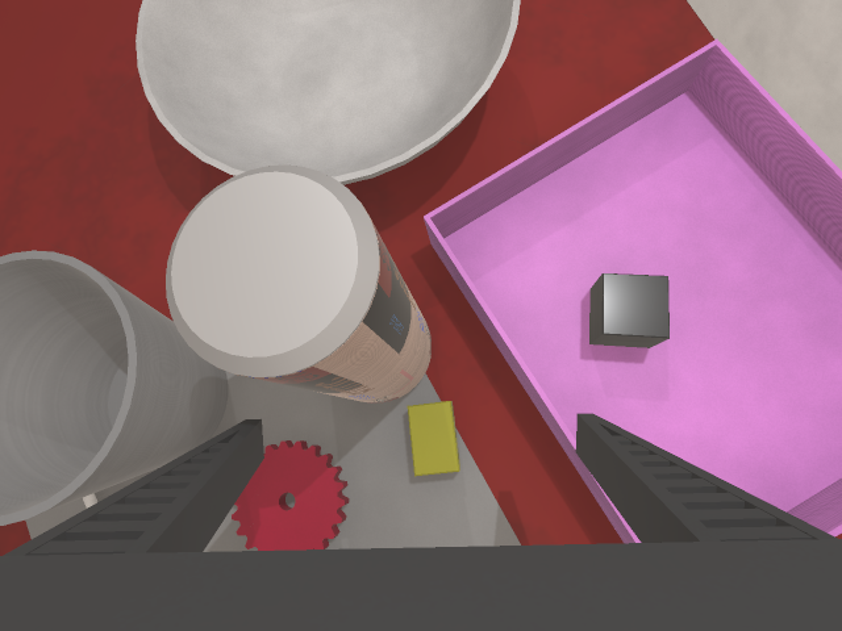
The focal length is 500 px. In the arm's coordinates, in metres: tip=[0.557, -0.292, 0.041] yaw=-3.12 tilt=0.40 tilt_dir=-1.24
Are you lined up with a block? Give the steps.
Block: at (433, 438)
Spot straight below the gripper: (441, 433)
Gap right in the image ≈ -0.004 m
Gap up in the image ≈ -0.003 m
Image right, in the arm's axes = (cos(yaw), sin(yaw)) = (cos(-3.12), sin(-3.12)) = (-1.000, -0.022)
Image up, in the arm's axes = (-sin(yaw), cos(yaw)) = (0.022, -1.000)
Move = gap right × image right + gap up × image up = -0.004 × (-1.000, -0.022) + (-0.003) × (0.022, -1.000) = (0.004, 0.003) m
New position = tip + move = (0.557, -0.292) + (0.004, 0.003) = (0.561, -0.289) m
Length of the move = √(0.004² + 0.003²) = 0.005 m
Lined up (within 0.02 m)? 0.005 < 0.02, so yes
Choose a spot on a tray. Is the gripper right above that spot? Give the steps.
Tray: at (729, 262)
Spot straight below the gripper: (441, 433)
Gap right in the image ≈ 0.135 m
Gap up in the image ≈ 0.075 m
Image right, in the arm's axes = (cos(yaw), sin(yaw)) = (cos(-3.12), sin(-3.12)) = (-1.000, -0.022)
Image up, in the arm's axes = (-sin(yaw), cos(yaw)) = (0.022, -1.000)
Move = gap right × image right + gap up × image up = 0.135 × (-1.000, -0.022) + 0.075 × (0.022, -1.000) = (-0.133, -0.078) m
New position = tip + move = (0.557, -0.292) + (-0.133, -0.078) = (0.424, -0.370) m
Length of the move = √((-0.133)² + (-0.078)²) = 0.154 m
Lined up (within 0.02 m)? 0.154 ≥ 0.02, so no
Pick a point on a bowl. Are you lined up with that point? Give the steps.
Bowl: at (319, 78)
Spot straight below the gripper: (441, 433)
Gap right in the image ≈ -0.065 m
Gap up in the image ≈ 0.193 m
Image right, in the arm's axes = (cos(yaw), sin(yaw)) = (cos(-3.12), sin(-3.12)) = (-1.000, -0.022)
Image up, in the arm's axes = (-sin(yaw), cos(yaw)) = (0.022, -1.000)
Move = gap right × image right + gap up × image up = -0.065 × (-1.000, -0.022) + 0.193 × (0.022, -1.000) = (0.069, -0.192) m
New position = tip + move = (0.557, -0.292) + (0.069, -0.192) = (0.626, -0.484) m
Length of the move = √(0.069² + (-0.192)²) = 0.204 m
Lined up (within 0.02 m)? 0.204 ≥ 0.02, so no
